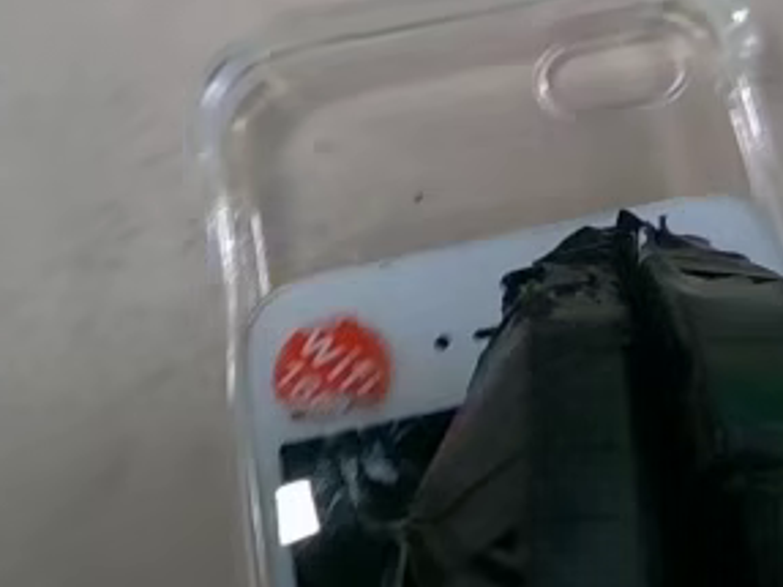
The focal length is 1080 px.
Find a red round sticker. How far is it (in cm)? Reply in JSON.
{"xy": [334, 367], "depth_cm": 9.6}
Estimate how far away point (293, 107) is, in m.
0.11
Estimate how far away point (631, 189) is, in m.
0.11
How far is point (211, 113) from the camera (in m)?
0.11
